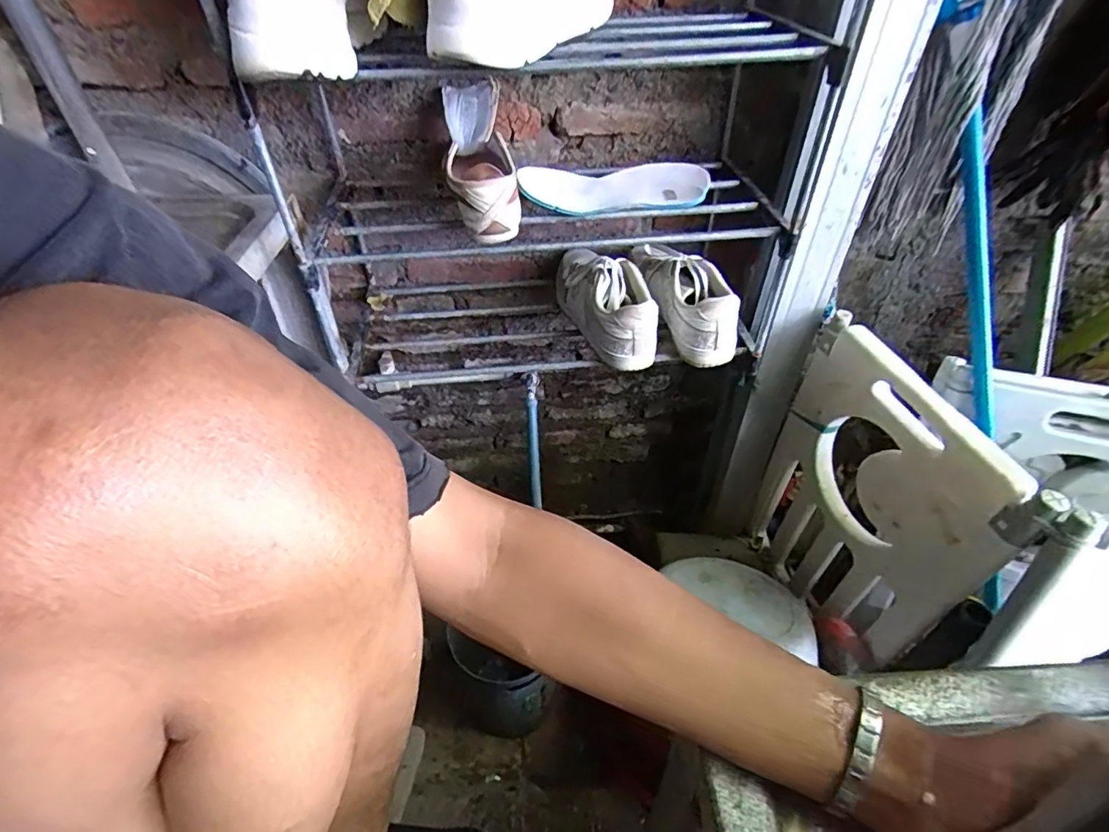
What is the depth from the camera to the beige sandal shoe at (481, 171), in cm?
65.0
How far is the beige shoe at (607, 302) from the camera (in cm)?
74.7
